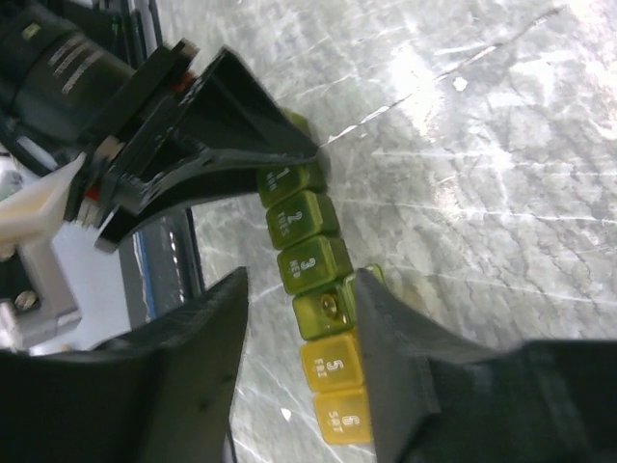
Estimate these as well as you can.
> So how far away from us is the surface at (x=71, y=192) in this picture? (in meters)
0.161 meters.
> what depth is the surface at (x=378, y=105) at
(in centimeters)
22.5 centimeters.
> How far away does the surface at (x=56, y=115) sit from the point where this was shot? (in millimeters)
165 millimeters.
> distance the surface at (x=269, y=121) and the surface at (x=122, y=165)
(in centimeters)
9.6 centimeters.
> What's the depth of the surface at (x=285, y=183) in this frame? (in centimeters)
23.9 centimeters.
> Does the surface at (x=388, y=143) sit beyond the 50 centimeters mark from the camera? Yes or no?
No.
